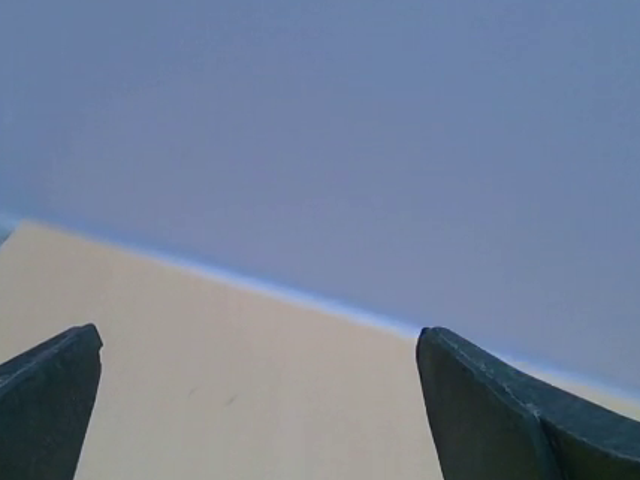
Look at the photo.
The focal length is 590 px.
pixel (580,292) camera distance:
62.4 cm
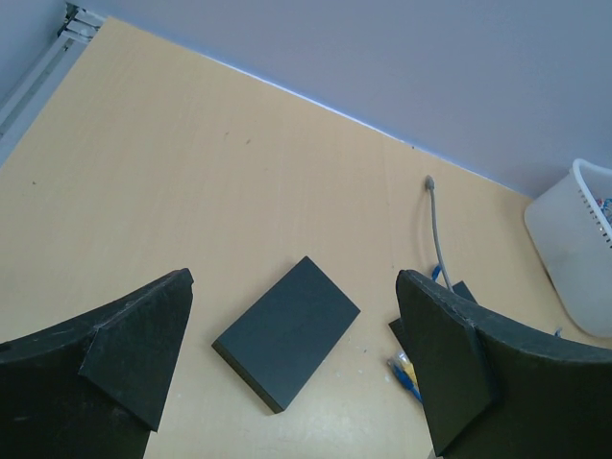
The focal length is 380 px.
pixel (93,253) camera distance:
38.8 cm
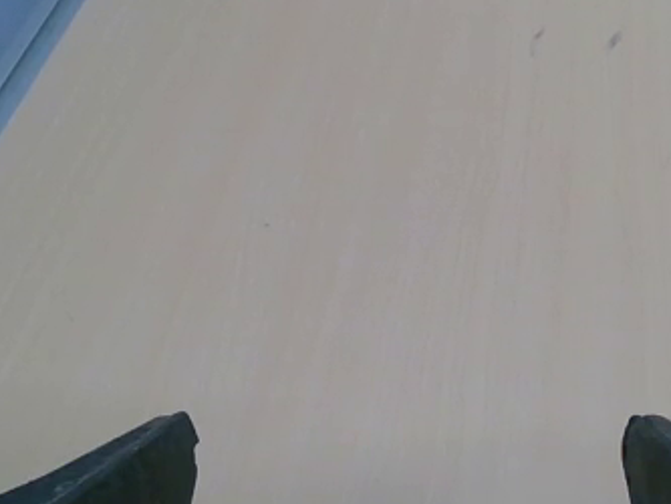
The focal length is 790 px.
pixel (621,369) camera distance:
23.9 cm
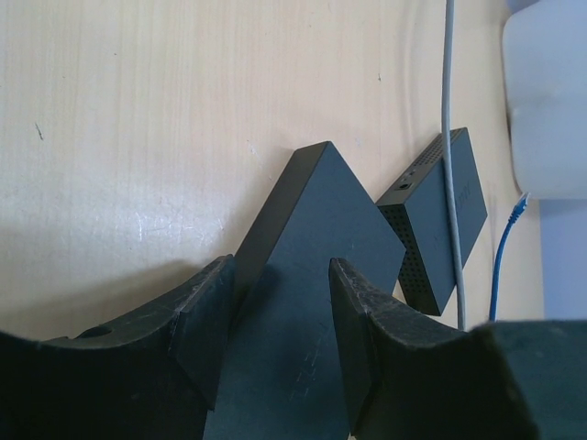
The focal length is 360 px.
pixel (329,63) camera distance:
22.8 cm
